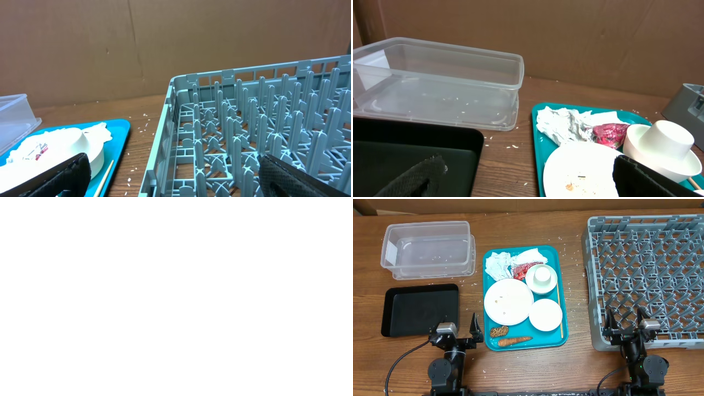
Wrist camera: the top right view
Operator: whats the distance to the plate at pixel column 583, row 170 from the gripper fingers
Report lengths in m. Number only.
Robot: 0.229
